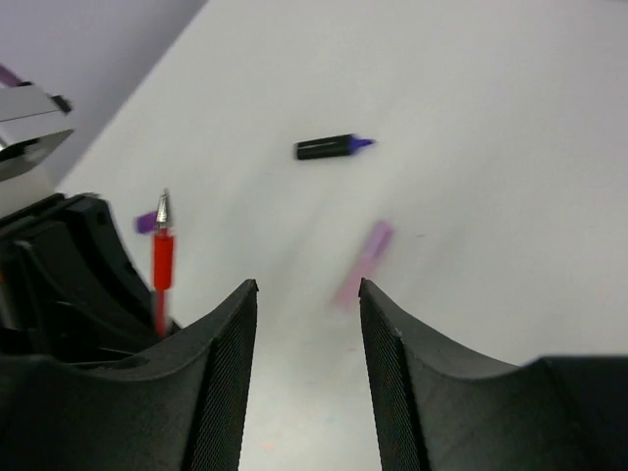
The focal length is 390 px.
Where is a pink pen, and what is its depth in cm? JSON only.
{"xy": [380, 235], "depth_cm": 40.5}
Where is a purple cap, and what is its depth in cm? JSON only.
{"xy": [144, 223], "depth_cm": 51.0}
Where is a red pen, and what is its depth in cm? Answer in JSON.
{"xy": [162, 235], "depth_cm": 18.1}
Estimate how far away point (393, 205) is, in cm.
42.5
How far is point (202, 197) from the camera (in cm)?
51.3
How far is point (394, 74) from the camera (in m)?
0.489
